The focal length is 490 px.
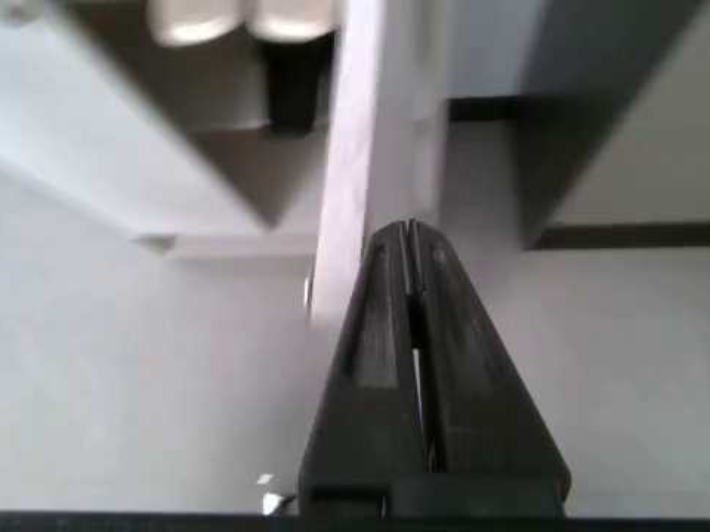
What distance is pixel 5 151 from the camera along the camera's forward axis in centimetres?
64.0

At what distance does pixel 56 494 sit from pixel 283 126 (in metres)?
0.83

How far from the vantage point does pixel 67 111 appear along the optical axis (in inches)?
20.98

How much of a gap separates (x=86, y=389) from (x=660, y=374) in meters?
1.10

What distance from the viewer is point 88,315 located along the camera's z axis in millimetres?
1036

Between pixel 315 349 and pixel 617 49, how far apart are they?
691 mm

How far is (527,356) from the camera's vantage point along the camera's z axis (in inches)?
34.83

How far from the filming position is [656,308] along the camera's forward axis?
34.74 inches

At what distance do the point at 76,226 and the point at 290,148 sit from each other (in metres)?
0.56

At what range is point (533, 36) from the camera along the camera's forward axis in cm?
82.8

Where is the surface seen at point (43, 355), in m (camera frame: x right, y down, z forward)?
(-0.645, 0.186, 1.024)

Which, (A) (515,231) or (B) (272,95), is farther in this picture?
(A) (515,231)

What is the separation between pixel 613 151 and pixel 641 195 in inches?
6.43

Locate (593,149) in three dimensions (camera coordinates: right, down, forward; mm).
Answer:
(293, -143, 581)

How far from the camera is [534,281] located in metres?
0.93

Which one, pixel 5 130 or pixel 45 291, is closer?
pixel 5 130

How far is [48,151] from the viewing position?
0.63 metres

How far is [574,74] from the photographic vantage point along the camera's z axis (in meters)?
0.64

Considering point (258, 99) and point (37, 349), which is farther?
point (37, 349)

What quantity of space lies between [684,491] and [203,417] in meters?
0.87

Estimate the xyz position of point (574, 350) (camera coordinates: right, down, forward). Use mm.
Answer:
(405, 157, 877)
